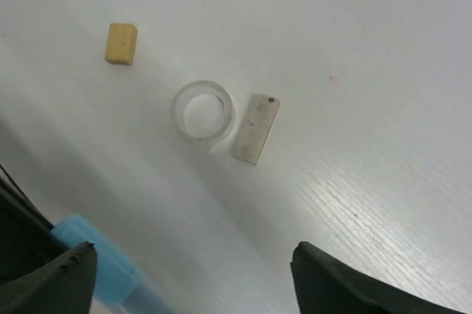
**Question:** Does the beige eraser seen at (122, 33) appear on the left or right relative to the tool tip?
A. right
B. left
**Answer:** B

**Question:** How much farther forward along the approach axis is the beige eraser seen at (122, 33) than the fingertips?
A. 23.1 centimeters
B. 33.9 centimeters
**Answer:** A

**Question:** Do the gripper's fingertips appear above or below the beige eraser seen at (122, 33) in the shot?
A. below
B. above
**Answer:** A

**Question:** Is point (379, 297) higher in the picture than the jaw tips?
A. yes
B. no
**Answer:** B

